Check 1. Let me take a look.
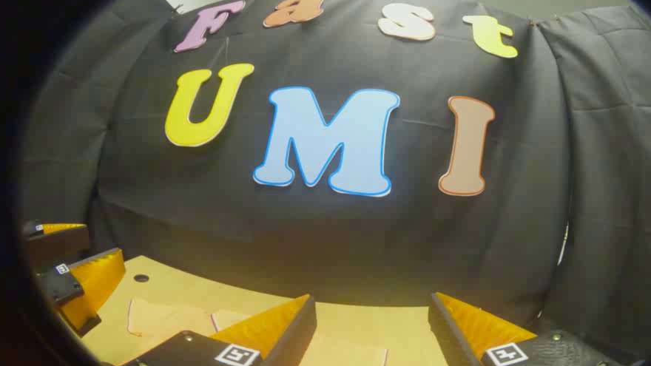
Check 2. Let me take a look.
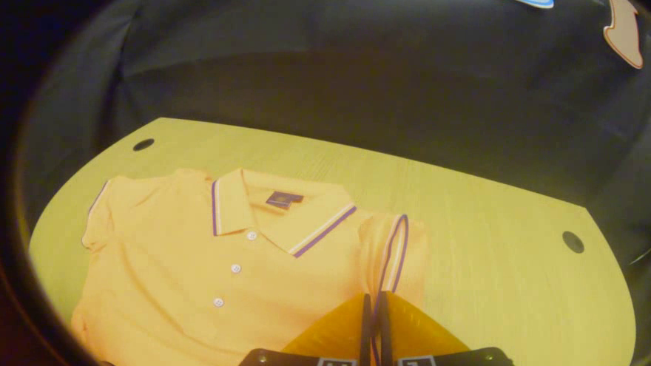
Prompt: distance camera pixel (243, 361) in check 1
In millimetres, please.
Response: 60 mm

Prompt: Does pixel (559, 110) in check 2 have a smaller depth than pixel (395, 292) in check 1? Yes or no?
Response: yes

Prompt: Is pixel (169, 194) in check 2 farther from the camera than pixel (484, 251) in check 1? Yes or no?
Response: no

